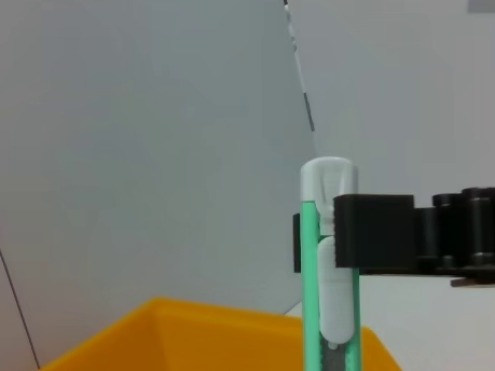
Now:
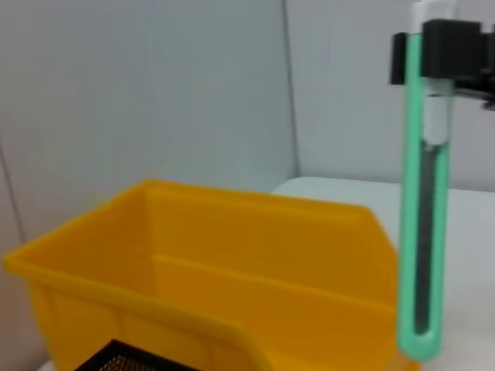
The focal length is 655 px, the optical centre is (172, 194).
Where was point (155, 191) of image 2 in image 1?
[166, 310]
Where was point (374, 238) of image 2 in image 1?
[381, 362]
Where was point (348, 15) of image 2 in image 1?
[373, 106]
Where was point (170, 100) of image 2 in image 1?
[190, 209]
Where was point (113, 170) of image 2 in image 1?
[132, 286]
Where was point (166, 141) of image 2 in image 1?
[189, 250]
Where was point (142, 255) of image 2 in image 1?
out of view
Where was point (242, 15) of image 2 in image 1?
[262, 116]
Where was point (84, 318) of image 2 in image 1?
out of view
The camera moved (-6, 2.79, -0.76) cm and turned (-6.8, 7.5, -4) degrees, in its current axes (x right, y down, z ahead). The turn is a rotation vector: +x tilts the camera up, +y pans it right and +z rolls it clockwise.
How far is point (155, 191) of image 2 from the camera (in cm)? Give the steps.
Same point in image 1: (166, 310)
Lens distortion: small
With the camera's turn undone = (166, 310) rotated by (6.8, -7.5, 4) degrees = (75, 228)
Shift in x = 75 − 155 = -80 px
Pixels from centre = 75 − 172 = -97 px
Depth = (focal length × move right − pixels from centre × move ahead) ÷ shift = (655 × (-6) − (-97) × (-0.76)) ÷ (-80) = (-3930 − 73.72) ÷ (-80) = -4003.72 ÷ (-80) = 50.0 cm
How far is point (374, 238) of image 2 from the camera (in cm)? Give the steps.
Same point in image 1: (381, 362)
Lens distortion: small
With the camera's turn undone = (381, 362) rotated by (6.8, -7.5, 4) degrees = (277, 288)
Shift in x = 277 − 374 = -97 px
Pixels from centre = 277 − 172 = 105 px
Depth = (focal length × move right − pixels from centre × move ahead) ÷ shift = (655 × (-6) − 105 × (-0.76)) ÷ (-97) = (-3930 − (-79.8)) ÷ (-97) = -3850.2 ÷ (-97) = 39.7 cm
